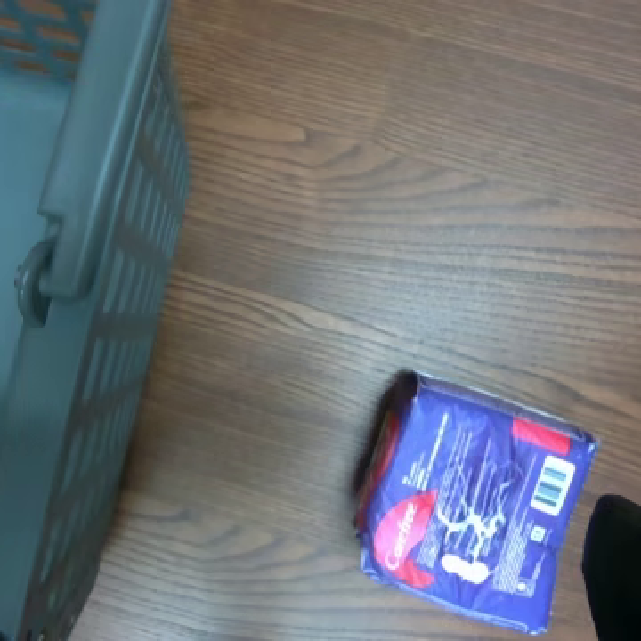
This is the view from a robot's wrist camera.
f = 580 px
How far from the tips of my gripper is the purple packet near (481, 463) in mm? Answer: about 286 millimeters
The barcode near (558, 472), left or right of the fingertips, and how much in mm? Answer: right 172 millimeters
If the hand keeps moving straight where it points, how far until the fingertips are level with the barcode near (558, 472) in mm? Answer: about 201 millimeters
